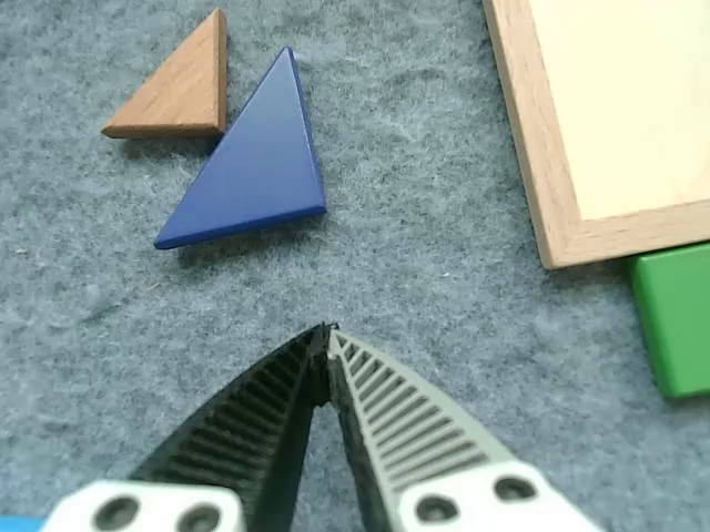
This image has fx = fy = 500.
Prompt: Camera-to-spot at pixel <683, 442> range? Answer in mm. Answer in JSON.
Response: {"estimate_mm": 125}

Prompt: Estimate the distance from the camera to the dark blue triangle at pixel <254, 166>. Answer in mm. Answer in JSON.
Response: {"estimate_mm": 134}

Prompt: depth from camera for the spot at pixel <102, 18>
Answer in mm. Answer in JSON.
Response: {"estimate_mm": 152}

